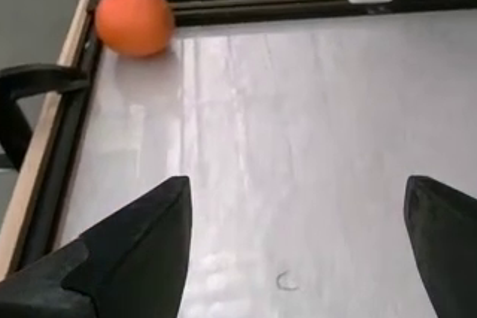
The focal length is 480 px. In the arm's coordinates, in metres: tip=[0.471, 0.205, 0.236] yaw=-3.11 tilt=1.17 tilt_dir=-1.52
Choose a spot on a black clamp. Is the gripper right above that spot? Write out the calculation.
Black clamp: at (17, 88)
Going straight down, the gripper lands: below the picture
Gap right in the picture ≈ -0.238 m
Gap up in the picture ≈ 0.276 m
Picture right, in the arm's axes = (cos(yaw), sin(yaw)) = (cos(-3.11), sin(-3.11)) = (-1.000, -0.032)
Picture up, in the arm's axes = (-sin(yaw), cos(yaw)) = (0.032, -1.000)
Move = gap right × picture right + gap up × picture up = -0.238 × (-1.000, -0.032) + 0.276 × (0.032, -1.000) = (0.247, -0.268) m
New position = tip + move = (0.471, 0.205) + (0.247, -0.268) = (0.718, -0.063) m
Length of the move = √(0.247² + (-0.268)²) = 0.364 m
Lined up (within 0.02 m)? 0.364 ≥ 0.02, so no
